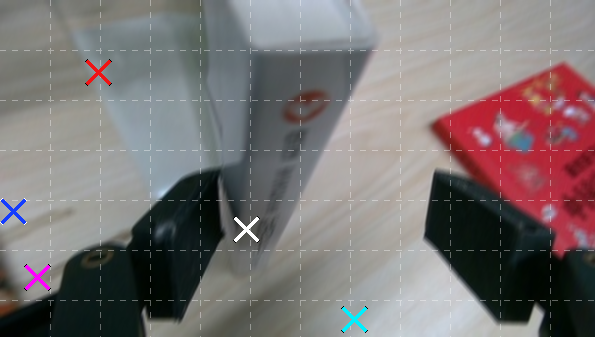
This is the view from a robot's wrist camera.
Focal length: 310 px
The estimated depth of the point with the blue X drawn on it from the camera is 136mm.
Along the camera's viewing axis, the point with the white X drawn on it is 83mm out.
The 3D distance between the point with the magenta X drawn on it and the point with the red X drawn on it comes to 117mm.
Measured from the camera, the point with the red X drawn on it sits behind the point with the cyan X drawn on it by 39mm.
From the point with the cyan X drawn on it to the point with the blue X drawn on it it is 162mm.
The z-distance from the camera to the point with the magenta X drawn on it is 125mm.
